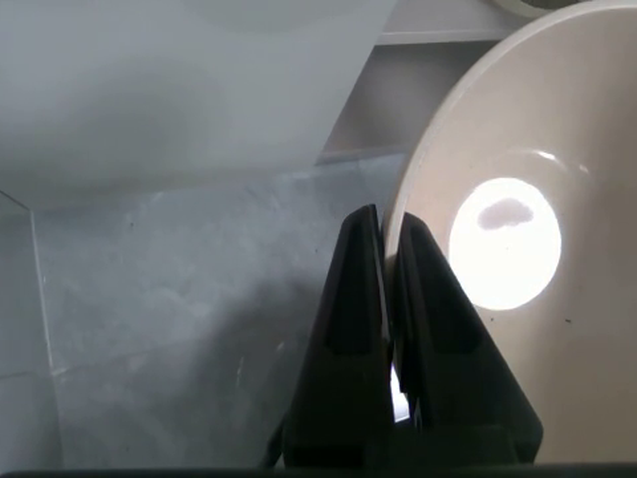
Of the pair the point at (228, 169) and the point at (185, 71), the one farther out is the point at (228, 169).
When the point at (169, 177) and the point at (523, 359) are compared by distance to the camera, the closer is the point at (523, 359).
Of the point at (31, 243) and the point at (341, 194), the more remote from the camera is the point at (341, 194).
